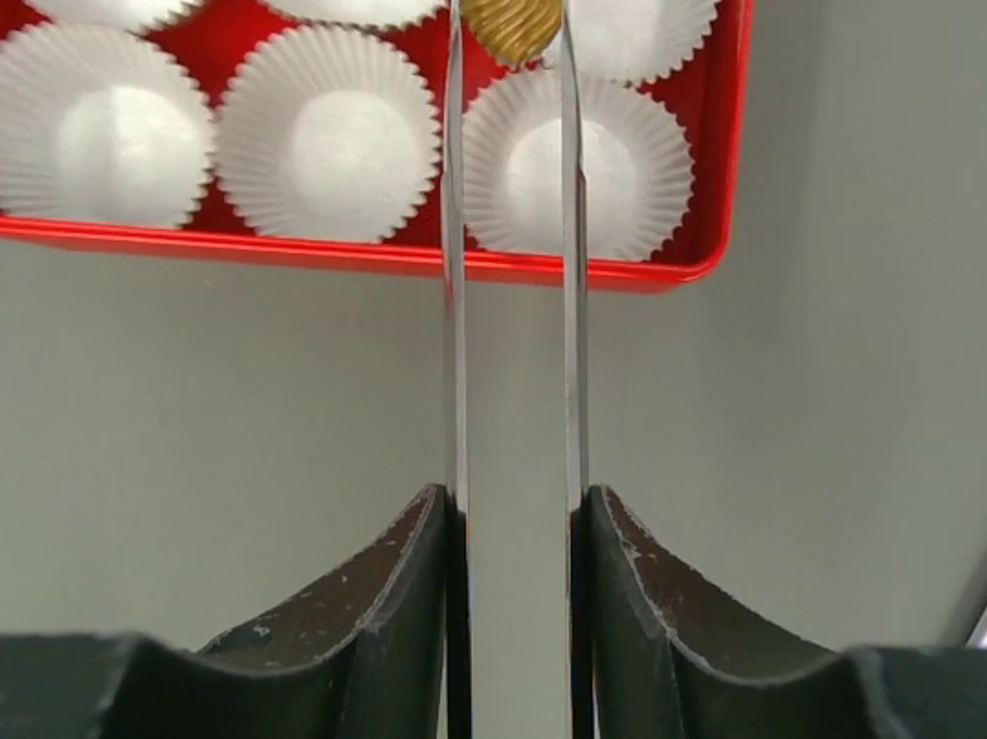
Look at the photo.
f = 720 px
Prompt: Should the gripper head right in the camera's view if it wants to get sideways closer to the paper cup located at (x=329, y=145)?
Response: no

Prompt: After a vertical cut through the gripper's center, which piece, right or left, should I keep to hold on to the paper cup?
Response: left

